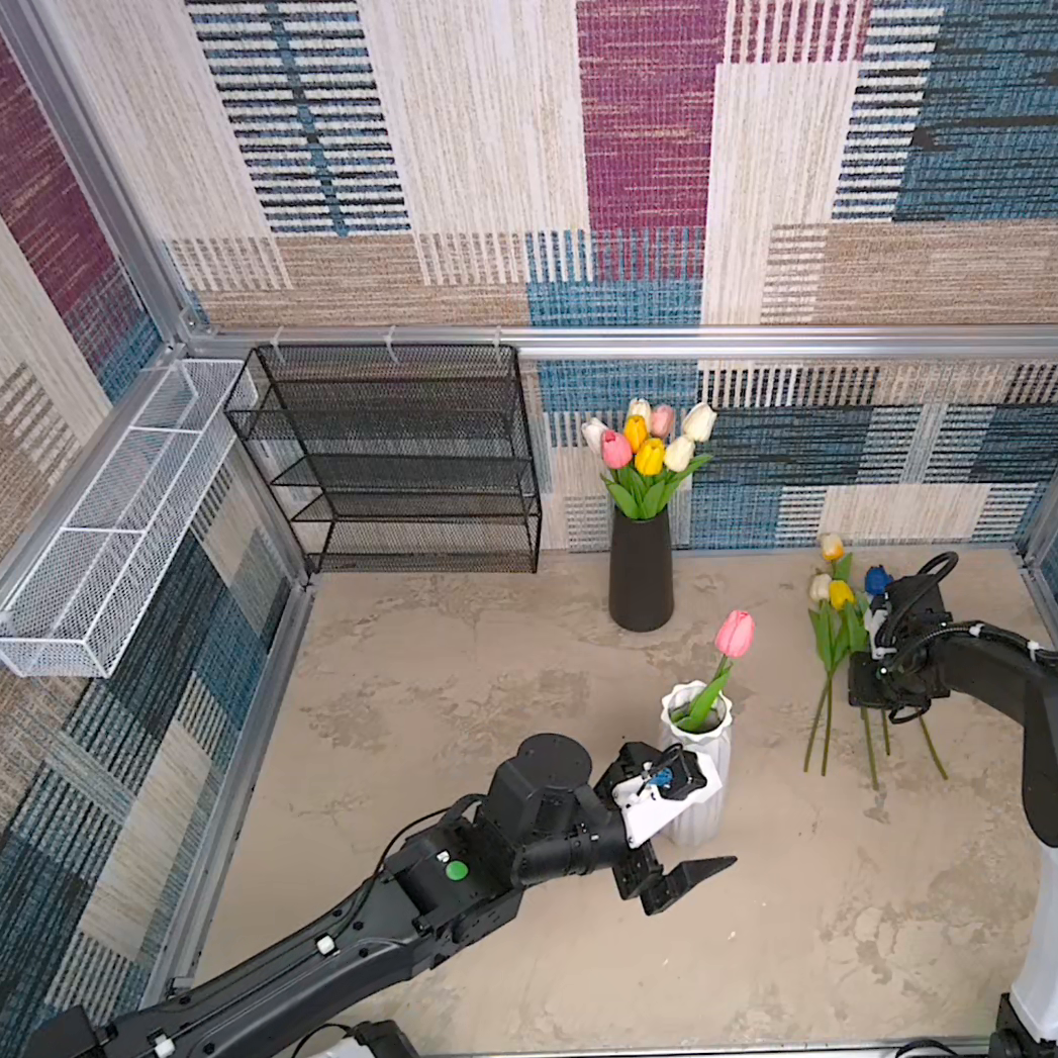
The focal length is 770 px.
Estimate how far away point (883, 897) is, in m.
0.890
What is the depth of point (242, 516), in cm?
111.2
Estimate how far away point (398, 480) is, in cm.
116.3
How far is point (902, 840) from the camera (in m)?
0.930
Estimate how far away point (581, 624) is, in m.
1.158
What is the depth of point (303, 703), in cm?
106.7
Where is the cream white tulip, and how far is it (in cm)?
(700, 418), 92.8 cm
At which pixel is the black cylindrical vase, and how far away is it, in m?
(641, 583), 1.124 m
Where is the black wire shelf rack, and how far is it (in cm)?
(384, 459), 113.1 cm
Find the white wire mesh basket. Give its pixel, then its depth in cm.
(191, 424), 91.3 cm
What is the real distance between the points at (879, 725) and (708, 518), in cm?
42.6
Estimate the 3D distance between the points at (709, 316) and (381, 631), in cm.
64.6
